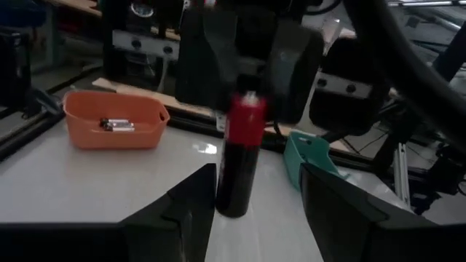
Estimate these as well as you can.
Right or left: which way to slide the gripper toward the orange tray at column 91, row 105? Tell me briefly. Left, I think.
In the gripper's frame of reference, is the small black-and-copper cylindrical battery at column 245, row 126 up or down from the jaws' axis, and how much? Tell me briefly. A correction of 2.7 cm up.
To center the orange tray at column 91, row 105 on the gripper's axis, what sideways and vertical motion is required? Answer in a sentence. The alignment correction needed for the orange tray at column 91, row 105 in gripper coordinates is 26.5 cm left and 4.1 cm down.
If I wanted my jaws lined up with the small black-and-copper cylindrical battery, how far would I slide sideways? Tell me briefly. Roughly 0.6 cm left for the small black-and-copper cylindrical battery.
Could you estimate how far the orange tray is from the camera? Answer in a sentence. It's about 41.4 cm away.
